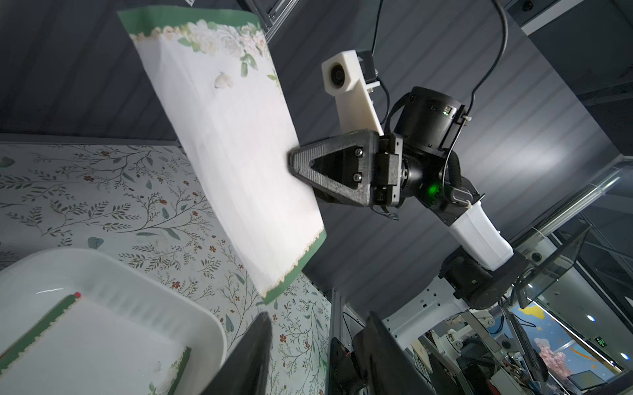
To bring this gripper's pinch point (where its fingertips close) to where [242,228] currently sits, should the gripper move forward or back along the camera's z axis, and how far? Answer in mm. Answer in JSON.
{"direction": "forward", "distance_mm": 47}

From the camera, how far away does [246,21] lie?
144 millimetres

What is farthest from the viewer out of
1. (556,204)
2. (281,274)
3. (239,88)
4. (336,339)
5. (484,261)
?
(556,204)

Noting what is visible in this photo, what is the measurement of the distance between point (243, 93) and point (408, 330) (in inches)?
20.27

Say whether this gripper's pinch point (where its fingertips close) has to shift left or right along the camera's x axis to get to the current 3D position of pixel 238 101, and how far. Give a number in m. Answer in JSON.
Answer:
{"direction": "left", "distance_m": 0.047}

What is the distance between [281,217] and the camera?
6.42 inches

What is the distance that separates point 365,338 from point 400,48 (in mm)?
764

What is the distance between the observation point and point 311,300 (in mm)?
675

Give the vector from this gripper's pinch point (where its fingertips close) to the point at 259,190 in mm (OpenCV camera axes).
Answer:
(-38, -55, 54)

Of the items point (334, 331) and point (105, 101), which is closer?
point (105, 101)

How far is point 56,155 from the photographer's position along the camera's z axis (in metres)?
0.393

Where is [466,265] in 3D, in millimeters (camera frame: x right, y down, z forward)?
(277, 118, 410)

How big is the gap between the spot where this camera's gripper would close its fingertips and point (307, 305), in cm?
60.1

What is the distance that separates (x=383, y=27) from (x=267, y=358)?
2.615 feet

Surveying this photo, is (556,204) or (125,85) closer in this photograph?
(125,85)

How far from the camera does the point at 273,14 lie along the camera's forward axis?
2.162 feet

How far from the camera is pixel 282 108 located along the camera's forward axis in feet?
0.546

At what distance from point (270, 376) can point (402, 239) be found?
55.2 centimetres

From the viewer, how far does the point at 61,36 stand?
343mm

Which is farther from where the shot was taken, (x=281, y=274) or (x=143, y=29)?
(x=281, y=274)

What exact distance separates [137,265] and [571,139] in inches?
43.19

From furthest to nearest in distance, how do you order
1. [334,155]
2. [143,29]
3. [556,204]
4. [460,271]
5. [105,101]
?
[556,204] > [105,101] > [460,271] > [334,155] > [143,29]

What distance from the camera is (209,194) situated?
0.129m

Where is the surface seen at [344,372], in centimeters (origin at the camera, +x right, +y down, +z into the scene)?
(6.5, 38.0, 51.3)

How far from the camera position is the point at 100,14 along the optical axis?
359 mm

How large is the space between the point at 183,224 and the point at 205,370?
0.299 metres

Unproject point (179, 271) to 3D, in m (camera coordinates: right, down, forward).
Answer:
(-0.260, 0.132, 0.420)
